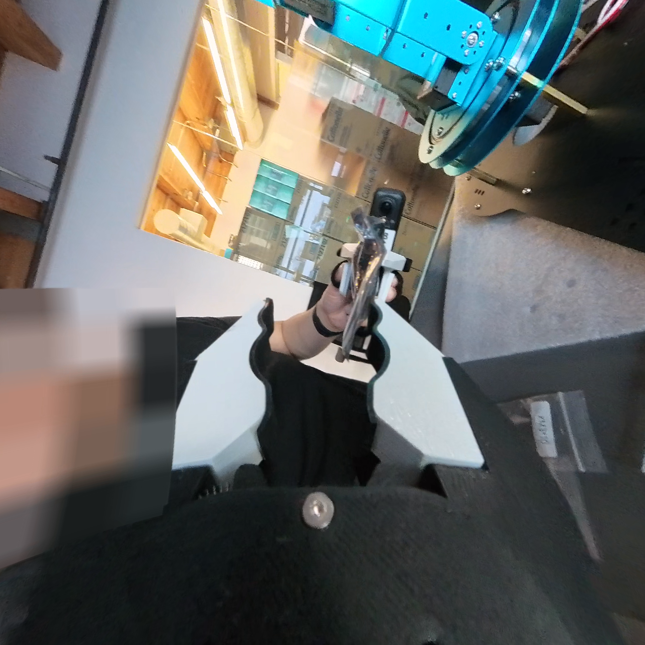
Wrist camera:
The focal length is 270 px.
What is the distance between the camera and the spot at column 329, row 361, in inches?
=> 92.5 inches from the camera.
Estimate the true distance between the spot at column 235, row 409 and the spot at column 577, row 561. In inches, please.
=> I'd say 3.0 inches.
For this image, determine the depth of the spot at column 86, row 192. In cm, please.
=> About 195.8 centimetres from the camera.
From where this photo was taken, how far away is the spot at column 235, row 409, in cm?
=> I'd say 7.5 centimetres.
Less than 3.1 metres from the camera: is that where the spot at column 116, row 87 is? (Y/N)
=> Y
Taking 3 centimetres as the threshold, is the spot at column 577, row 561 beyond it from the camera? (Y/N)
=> Y
